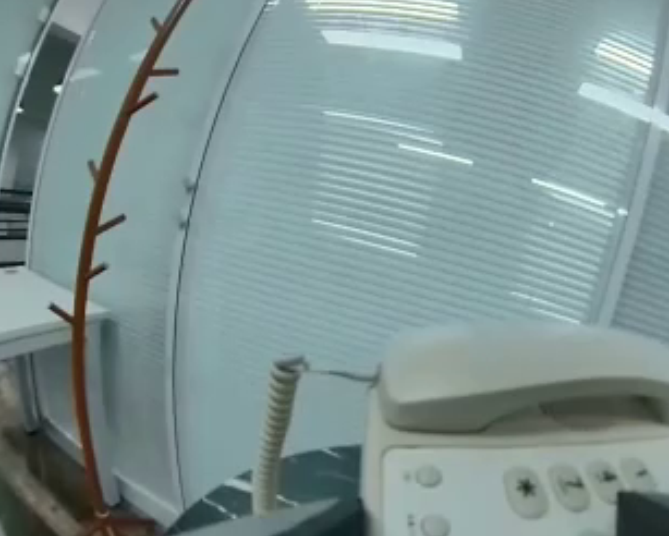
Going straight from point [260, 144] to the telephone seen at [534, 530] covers 100 centimeters.
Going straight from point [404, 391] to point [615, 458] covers 8 centimeters.
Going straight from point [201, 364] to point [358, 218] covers 62 centimeters.
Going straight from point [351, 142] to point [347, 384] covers 60 centimeters.
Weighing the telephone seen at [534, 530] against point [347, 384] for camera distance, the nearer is the telephone seen at [534, 530].
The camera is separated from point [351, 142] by 84 centimeters.
